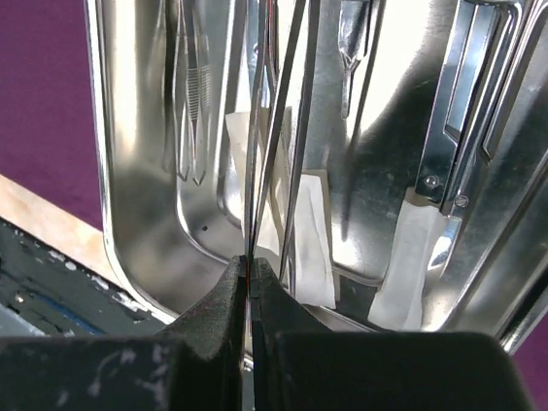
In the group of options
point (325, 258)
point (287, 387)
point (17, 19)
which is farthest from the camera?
point (17, 19)

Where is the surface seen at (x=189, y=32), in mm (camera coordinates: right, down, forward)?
(-34, -71, 155)

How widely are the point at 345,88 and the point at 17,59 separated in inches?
7.72

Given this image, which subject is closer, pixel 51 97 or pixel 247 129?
pixel 247 129

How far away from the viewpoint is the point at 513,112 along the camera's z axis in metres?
0.12

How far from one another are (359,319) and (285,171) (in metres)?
0.08

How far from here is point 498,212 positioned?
132 mm

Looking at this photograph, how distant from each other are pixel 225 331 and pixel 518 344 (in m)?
0.13

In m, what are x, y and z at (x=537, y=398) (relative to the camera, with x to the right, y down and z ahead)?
(0.108, 0.079, 0.157)

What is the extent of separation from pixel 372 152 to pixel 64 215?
8.89 inches

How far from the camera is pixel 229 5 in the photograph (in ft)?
0.47

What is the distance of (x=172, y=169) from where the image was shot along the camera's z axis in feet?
0.63

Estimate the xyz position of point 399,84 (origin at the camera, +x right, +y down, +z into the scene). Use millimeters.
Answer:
(43, -41, 132)

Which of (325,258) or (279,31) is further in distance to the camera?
(325,258)

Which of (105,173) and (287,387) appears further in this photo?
(105,173)

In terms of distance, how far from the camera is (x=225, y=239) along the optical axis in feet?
0.65

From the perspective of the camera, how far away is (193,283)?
0.20m

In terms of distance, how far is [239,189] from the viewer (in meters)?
0.18

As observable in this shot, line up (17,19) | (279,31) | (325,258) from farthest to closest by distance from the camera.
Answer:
(17,19), (325,258), (279,31)

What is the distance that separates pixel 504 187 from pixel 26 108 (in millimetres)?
259

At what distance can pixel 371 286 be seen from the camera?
0.17 m

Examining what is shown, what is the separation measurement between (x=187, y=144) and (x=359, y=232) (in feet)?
0.29

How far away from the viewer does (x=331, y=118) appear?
0.481ft
